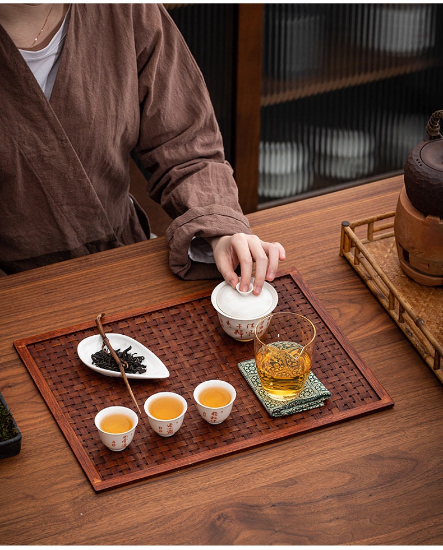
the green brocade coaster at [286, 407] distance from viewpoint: 59.3 in
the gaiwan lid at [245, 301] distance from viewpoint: 63.4 in
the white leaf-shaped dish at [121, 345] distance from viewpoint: 62.9 in
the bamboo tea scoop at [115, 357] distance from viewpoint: 61.2 in
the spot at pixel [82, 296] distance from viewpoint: 67.1 in
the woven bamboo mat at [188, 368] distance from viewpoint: 62.0 in
